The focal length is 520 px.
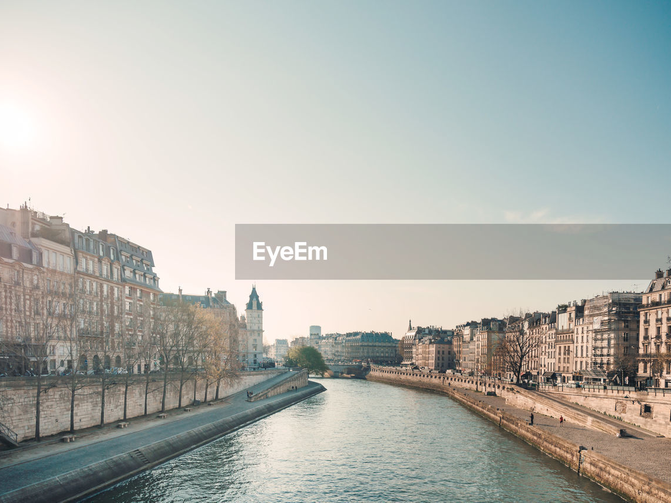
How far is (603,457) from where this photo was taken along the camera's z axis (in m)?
38.7

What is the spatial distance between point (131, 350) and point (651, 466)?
4930 cm

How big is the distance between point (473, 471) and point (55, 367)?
47.3 meters

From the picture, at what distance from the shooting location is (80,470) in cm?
3503

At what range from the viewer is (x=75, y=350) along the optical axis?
63.3 metres

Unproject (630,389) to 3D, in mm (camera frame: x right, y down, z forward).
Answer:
(33176, 15521, 57353)

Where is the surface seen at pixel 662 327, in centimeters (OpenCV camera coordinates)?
(4826, 1117, 7520)

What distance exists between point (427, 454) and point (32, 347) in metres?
37.3

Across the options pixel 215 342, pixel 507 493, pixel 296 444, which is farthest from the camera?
pixel 215 342

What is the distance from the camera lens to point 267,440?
56.6 m

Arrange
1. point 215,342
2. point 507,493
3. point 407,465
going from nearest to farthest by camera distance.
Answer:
1. point 507,493
2. point 407,465
3. point 215,342

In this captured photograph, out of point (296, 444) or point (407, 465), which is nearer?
point (407, 465)

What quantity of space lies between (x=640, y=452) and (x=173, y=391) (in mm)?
53493

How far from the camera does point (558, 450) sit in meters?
46.7

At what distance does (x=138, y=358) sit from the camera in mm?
56261

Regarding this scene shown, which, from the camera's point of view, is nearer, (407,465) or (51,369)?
(407,465)

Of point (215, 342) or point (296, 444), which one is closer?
point (296, 444)

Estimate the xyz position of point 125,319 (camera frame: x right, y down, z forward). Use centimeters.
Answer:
(-3065, 992, 7628)

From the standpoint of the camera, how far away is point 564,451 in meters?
45.3

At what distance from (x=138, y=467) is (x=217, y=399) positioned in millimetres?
39145

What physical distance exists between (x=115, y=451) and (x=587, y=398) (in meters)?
53.9

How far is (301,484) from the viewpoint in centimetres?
3955

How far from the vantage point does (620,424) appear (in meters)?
52.5
